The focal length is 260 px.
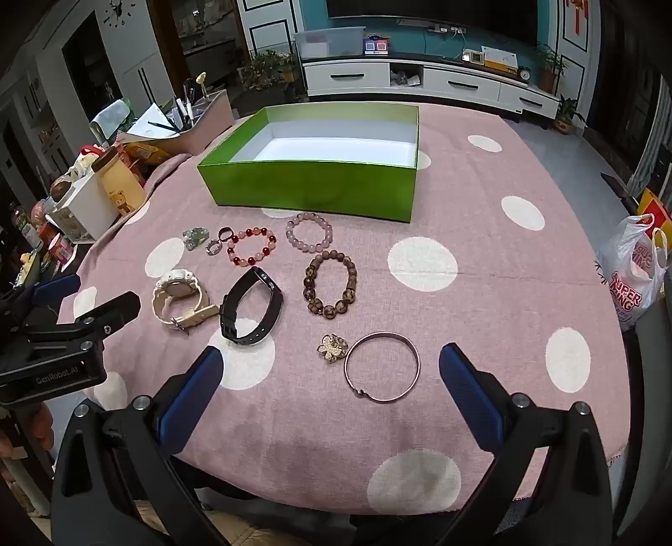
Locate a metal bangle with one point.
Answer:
(382, 366)

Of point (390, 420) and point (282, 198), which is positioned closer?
point (390, 420)

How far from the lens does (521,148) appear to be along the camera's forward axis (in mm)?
378

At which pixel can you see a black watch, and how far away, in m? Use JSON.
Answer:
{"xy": [251, 308], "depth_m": 0.243}

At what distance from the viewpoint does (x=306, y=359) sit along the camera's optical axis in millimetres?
209

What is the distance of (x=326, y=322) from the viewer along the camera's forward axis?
227 millimetres

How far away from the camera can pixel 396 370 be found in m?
0.195

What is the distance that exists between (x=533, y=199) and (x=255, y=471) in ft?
1.547

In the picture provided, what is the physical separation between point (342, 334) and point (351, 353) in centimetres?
1.9

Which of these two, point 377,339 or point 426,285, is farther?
point 426,285

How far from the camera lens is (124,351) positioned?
8.87 inches

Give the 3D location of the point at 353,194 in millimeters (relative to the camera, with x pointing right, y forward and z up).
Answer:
(23, 272, 85)

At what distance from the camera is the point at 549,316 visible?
0.194 m

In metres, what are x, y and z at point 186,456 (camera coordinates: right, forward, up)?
(-0.131, 0.160, -0.165)

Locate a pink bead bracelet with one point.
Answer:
[308, 232]

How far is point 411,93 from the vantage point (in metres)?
1.464

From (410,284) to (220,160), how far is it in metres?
0.311

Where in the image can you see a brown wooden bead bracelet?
(330, 289)

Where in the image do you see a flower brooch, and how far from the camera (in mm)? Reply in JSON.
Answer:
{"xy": [331, 347], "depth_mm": 201}

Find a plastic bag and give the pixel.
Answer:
(633, 269)

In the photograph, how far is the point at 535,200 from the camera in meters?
0.290

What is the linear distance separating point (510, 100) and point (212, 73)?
10.970ft

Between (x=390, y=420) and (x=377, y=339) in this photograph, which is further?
(x=377, y=339)
